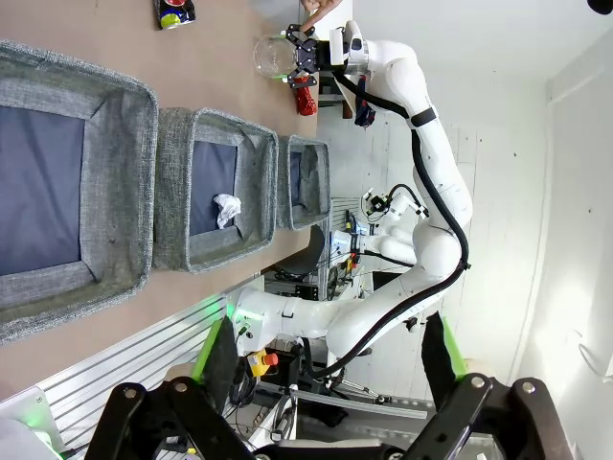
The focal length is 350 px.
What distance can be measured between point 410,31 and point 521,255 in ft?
8.252

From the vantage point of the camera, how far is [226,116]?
1.541 feet

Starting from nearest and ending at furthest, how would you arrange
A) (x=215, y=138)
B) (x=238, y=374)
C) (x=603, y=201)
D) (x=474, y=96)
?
(x=215, y=138)
(x=238, y=374)
(x=603, y=201)
(x=474, y=96)

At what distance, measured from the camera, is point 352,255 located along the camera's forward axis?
7.883ft

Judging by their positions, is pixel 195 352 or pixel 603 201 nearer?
pixel 195 352

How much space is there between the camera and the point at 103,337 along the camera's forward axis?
1.244 ft

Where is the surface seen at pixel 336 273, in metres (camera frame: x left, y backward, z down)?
(-0.177, -2.336, 0.264)

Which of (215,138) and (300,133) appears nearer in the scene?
(215,138)

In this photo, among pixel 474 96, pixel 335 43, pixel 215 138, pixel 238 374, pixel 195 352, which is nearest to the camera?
pixel 215 138

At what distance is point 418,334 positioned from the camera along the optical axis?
3634 mm

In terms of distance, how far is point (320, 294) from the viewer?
209.6cm

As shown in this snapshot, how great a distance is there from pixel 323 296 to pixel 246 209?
1506 millimetres

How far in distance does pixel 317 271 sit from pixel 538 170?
2726mm

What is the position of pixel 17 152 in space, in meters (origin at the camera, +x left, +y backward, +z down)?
(0.282, -0.241, -0.079)

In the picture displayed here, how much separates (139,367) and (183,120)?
51.0cm

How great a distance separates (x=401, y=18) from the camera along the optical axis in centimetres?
231.5

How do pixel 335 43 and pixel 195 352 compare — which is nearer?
pixel 335 43

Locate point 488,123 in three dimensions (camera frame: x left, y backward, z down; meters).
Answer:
(-1.865, -3.197, -1.170)

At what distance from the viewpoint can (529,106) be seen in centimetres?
300.2

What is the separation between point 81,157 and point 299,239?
0.788 m

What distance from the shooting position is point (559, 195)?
2.759m

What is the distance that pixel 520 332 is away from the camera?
334.1 cm

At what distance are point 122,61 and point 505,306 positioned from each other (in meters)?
3.979
